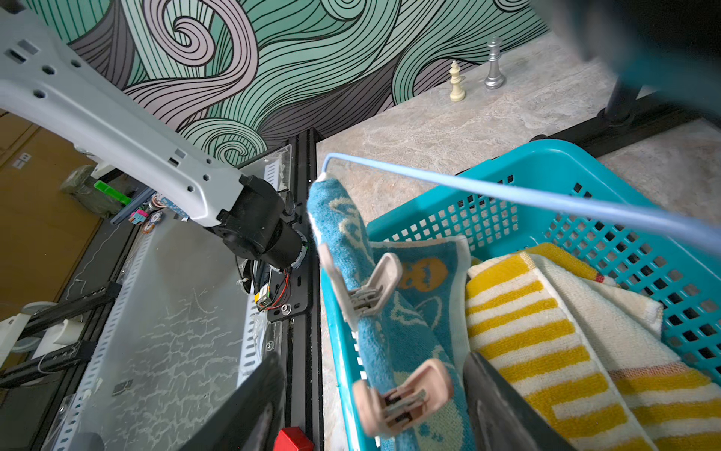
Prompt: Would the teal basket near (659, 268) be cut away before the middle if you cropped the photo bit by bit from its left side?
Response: No.

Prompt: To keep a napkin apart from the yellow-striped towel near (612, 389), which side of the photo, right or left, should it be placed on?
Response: Left.

